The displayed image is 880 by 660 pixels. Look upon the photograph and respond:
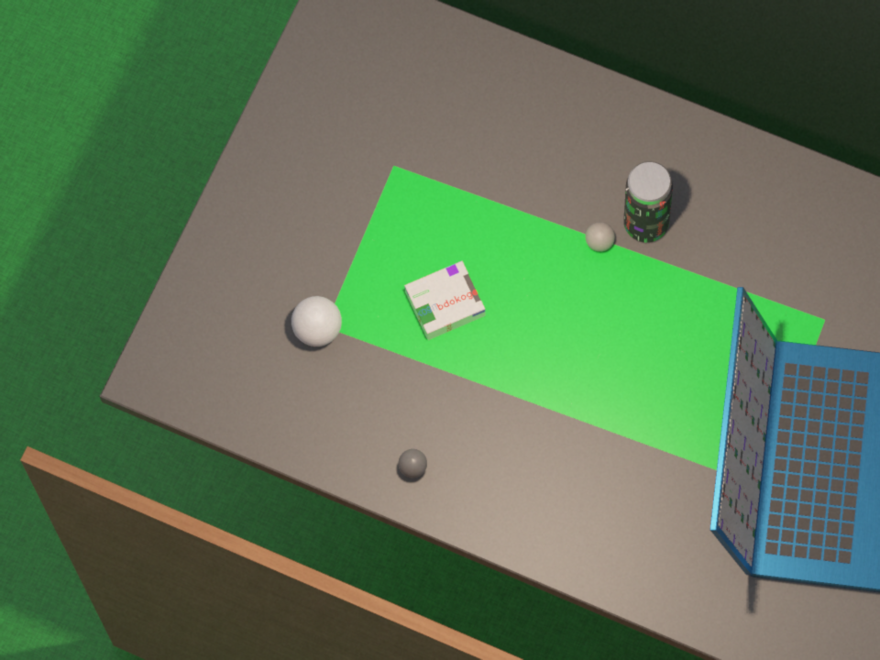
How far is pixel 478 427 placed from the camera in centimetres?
450.3

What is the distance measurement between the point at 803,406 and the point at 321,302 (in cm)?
65.1

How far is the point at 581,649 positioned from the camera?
523.8 cm

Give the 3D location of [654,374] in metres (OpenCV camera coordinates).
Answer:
(0.284, 0.059, 4.519)

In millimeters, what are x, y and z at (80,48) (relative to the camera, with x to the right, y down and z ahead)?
(-591, -463, 5591)

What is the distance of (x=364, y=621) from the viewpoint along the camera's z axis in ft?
14.156

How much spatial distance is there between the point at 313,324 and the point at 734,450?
0.590 meters

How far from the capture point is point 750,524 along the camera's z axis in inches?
173.19

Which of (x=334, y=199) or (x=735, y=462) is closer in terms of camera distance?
(x=735, y=462)

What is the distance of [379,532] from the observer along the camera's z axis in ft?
17.415

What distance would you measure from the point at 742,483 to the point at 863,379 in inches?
10.02

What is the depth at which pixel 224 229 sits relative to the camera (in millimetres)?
4605

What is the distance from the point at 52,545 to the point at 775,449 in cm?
135.7

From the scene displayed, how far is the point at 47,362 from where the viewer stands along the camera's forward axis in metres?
5.415

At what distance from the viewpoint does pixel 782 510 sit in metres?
4.441
